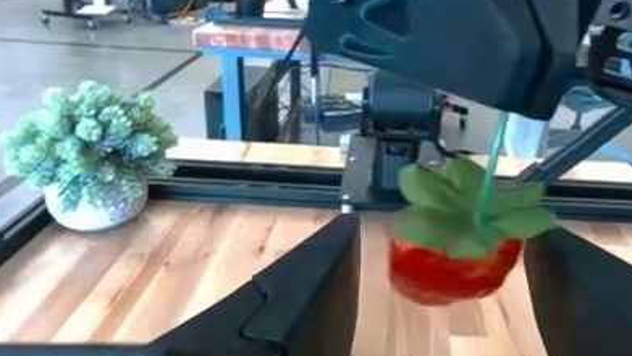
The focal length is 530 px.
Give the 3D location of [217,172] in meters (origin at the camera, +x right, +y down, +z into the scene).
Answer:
(-0.122, -0.008, 0.690)

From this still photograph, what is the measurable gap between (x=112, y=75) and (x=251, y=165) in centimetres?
384.7

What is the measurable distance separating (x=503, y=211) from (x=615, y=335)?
4.3 cm

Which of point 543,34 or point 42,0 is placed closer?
point 543,34

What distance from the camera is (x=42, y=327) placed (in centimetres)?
46.6

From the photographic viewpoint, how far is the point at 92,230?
596mm

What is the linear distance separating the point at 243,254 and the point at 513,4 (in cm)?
47.6

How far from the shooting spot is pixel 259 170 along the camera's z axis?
68.7cm

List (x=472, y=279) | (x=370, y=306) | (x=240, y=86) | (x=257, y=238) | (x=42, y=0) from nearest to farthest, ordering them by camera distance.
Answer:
(x=472, y=279) → (x=370, y=306) → (x=257, y=238) → (x=240, y=86) → (x=42, y=0)

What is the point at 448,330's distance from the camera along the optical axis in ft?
1.45

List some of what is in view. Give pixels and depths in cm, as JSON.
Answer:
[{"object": "red strawberry", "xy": [453, 266], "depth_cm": 10.8}]

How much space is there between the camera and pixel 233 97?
1820 millimetres

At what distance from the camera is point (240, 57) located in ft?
5.72

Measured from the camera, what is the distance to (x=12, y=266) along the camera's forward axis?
21.40 inches

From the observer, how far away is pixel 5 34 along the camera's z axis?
530.2cm

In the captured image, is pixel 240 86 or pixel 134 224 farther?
pixel 240 86

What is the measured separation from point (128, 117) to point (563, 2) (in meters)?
0.49

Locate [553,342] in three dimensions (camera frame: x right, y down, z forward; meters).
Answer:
(0.041, 0.029, 0.087)
